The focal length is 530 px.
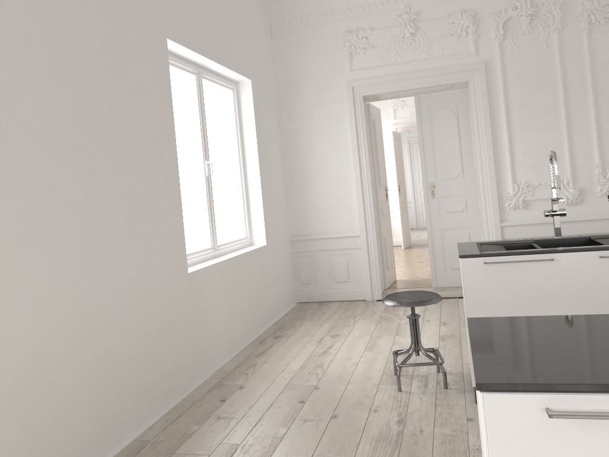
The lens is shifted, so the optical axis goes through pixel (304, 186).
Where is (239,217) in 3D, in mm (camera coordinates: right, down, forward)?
(-692, 330, 5589)

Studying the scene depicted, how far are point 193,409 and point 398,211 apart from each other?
25.4ft

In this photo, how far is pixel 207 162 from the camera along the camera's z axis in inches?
188

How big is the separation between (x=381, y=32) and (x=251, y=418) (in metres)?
4.50

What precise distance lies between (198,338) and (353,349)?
1294 millimetres

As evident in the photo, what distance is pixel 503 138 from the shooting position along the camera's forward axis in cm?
581

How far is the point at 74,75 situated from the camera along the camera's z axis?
2.90 m

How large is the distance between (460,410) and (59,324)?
2253 millimetres

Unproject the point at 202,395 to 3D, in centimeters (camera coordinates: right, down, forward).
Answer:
(-71, 146, 367)

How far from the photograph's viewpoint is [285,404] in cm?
338

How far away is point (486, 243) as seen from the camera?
356 centimetres

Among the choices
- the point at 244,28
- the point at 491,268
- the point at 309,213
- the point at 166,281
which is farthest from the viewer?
the point at 309,213

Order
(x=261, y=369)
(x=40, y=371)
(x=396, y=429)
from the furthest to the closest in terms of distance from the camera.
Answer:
(x=261, y=369), (x=396, y=429), (x=40, y=371)

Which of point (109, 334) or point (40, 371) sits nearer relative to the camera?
point (40, 371)

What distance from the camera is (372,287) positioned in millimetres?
6196

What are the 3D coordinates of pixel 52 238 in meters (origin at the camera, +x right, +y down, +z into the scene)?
(-1.26, 0.26, 2.64)

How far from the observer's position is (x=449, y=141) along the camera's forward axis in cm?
649

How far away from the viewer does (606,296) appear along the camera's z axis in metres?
2.93

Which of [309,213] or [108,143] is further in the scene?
[309,213]

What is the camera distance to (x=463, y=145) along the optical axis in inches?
255

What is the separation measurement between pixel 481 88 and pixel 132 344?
14.7ft

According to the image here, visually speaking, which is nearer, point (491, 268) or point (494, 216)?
point (491, 268)

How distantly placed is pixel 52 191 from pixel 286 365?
233 cm
